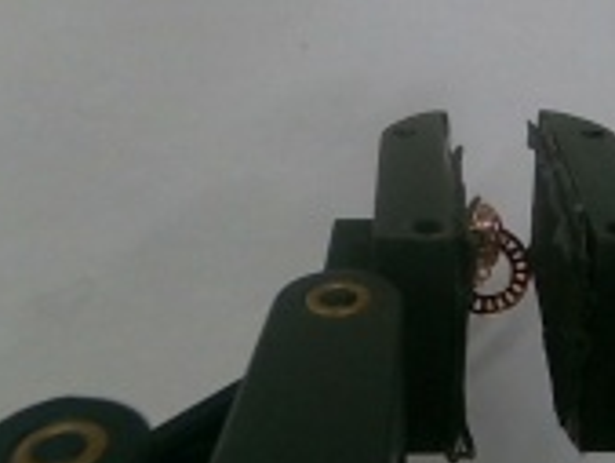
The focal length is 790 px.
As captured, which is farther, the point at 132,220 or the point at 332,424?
the point at 132,220

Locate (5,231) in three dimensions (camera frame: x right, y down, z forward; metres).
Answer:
(-0.048, 0.000, 0.136)

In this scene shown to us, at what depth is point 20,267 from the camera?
0.14 meters

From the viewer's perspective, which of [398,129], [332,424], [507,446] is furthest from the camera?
[507,446]

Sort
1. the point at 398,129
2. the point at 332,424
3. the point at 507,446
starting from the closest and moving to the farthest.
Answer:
the point at 332,424
the point at 398,129
the point at 507,446

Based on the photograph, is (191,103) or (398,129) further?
(191,103)

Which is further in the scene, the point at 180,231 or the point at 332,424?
the point at 180,231

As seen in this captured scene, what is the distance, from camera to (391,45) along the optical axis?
141 mm

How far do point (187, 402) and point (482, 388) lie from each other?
0.152 feet

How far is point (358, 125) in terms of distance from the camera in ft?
0.45

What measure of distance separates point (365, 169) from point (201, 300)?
0.113 feet

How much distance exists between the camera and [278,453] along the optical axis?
2.33 inches

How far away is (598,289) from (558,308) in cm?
1.1

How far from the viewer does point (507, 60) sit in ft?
0.46

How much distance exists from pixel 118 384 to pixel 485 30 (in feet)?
0.28

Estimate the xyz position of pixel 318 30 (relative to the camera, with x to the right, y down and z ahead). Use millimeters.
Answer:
(2, -36, 142)

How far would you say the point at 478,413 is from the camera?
125 mm

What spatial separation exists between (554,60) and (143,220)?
77mm

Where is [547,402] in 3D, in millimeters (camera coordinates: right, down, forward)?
(39, 28, 125)

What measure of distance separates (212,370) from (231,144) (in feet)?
0.12

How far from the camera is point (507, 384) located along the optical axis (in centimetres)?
12.6

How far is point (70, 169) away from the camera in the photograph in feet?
0.45

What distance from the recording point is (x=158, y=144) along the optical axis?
5.45 inches
